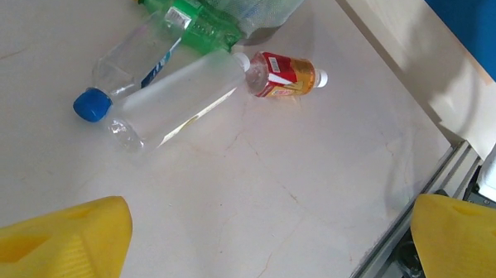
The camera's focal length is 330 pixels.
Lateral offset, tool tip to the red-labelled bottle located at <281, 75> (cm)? 1.9 to the right
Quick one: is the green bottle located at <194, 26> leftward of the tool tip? yep
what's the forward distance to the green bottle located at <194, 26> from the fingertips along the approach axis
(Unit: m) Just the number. 0.370
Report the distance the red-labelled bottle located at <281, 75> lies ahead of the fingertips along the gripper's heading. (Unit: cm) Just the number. 35.1
